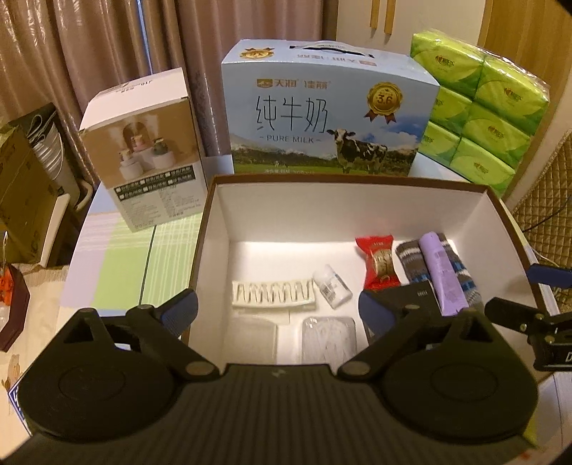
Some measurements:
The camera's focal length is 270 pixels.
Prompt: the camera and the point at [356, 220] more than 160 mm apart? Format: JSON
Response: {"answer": true}

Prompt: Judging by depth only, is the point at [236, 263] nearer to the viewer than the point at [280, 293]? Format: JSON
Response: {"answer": false}

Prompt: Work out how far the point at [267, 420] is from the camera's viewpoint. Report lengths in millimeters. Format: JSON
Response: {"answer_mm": 44}

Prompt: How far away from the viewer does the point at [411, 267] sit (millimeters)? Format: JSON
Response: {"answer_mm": 308}

